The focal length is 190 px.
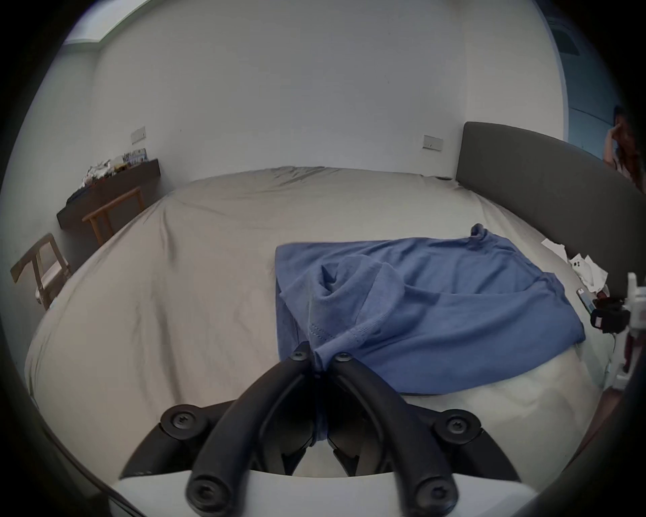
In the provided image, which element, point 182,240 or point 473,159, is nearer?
point 182,240

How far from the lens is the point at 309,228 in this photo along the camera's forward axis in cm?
43.8

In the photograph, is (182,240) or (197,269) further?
(182,240)

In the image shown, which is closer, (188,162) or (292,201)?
(292,201)

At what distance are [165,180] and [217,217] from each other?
1.127 metres

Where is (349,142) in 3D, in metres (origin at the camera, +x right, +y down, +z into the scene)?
(0.161, -0.740, 1.059)

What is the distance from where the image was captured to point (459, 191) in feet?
2.982

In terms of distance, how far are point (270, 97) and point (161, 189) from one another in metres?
1.045

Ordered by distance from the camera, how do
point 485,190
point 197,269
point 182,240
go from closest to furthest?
point 197,269 < point 182,240 < point 485,190

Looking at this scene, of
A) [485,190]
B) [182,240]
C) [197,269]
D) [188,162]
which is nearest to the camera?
[197,269]

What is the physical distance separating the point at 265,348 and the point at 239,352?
0.101 feet

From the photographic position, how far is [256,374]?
169mm

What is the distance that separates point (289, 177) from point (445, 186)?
3.032ft

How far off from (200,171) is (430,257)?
141.1cm

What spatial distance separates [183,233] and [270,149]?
879 mm

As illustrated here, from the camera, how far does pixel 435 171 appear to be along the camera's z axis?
1182mm

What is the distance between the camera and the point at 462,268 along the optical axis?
31.3 cm

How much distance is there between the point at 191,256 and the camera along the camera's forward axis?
0.340 meters

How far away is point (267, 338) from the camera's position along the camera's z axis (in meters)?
0.206

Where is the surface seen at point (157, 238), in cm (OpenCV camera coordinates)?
(-46.9, -6.0, 40.9)

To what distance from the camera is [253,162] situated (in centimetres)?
108.2

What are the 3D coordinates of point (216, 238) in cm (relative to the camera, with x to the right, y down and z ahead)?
(-24.7, -4.9, 39.8)

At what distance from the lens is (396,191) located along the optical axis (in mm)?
742
